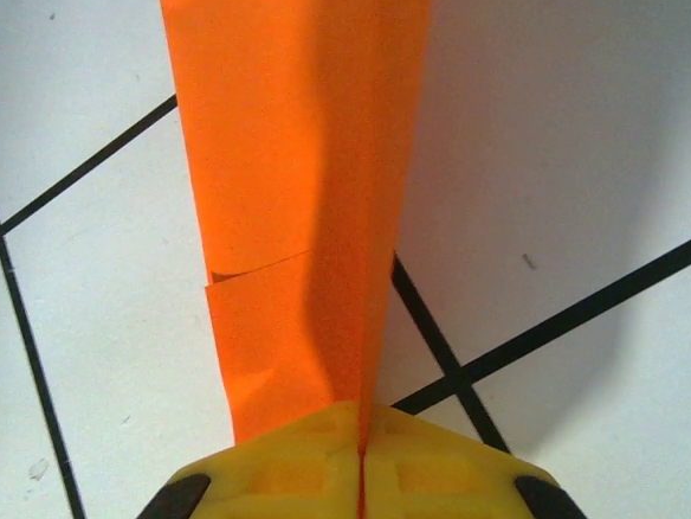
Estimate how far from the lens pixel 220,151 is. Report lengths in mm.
121 millimeters.
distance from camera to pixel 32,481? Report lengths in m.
The depth is 0.124 meters.
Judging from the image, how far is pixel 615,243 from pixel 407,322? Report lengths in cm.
I'd say 4.4 centimeters.
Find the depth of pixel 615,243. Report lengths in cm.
Looks like 9.0 centimeters.
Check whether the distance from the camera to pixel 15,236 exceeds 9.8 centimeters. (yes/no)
Yes
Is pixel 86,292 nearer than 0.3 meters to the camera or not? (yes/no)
Yes
